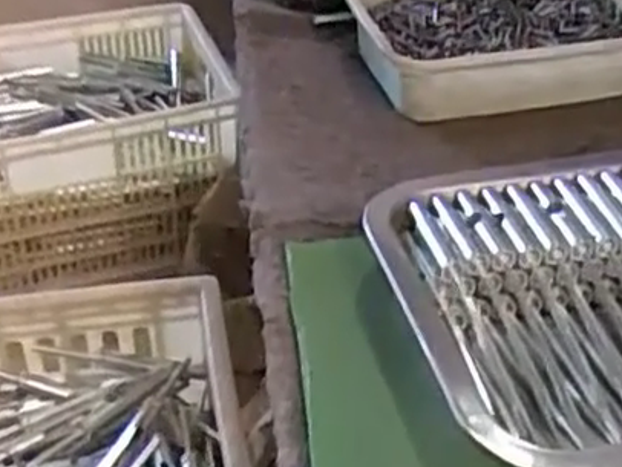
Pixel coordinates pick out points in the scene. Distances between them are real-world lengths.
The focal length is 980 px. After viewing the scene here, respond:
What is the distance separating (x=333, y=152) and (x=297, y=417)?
191 mm

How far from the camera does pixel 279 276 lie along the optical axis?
474 millimetres

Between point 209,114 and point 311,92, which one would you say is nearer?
point 311,92

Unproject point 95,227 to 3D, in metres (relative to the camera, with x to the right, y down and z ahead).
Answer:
(-0.268, -0.008, 1.234)

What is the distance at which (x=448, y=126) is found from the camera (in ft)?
1.923

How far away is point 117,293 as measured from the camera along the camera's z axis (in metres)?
0.858

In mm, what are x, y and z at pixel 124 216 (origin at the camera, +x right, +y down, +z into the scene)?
(-233, -21, 1240)

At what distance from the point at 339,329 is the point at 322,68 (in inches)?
9.69

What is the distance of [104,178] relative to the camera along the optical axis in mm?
1196

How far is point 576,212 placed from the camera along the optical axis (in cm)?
45.4

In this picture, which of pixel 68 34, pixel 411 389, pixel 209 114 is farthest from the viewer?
pixel 68 34

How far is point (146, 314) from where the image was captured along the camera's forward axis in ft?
2.867

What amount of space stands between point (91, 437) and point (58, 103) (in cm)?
61.0

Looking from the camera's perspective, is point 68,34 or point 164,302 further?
point 68,34

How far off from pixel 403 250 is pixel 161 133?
0.813 metres

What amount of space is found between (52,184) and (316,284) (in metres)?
0.777

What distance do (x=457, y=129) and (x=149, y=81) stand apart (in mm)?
830

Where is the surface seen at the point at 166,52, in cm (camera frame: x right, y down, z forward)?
(-19.9, -24.8, 134.7)

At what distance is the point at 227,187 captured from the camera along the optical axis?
4.090 feet

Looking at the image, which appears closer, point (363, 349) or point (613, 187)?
point (363, 349)

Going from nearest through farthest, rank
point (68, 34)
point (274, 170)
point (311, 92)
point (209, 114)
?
point (274, 170)
point (311, 92)
point (209, 114)
point (68, 34)

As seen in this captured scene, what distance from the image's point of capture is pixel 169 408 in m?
0.871

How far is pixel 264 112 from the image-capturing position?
594 millimetres
